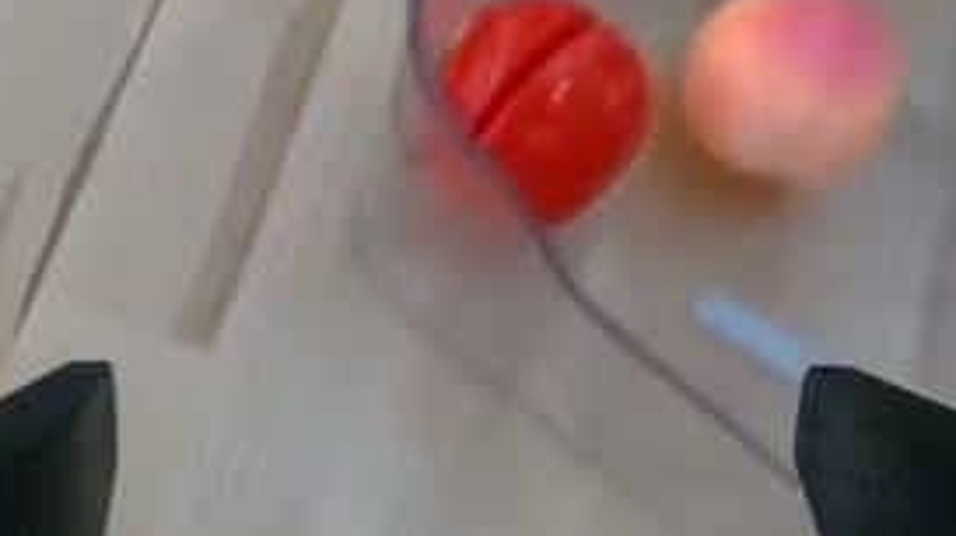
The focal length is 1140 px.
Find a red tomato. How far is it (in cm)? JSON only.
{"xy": [548, 82], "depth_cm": 24.8}
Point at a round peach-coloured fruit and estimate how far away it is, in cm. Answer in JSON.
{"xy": [789, 57], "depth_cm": 27.6}
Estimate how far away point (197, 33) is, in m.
0.294
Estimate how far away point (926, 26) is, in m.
0.344
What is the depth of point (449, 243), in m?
0.290
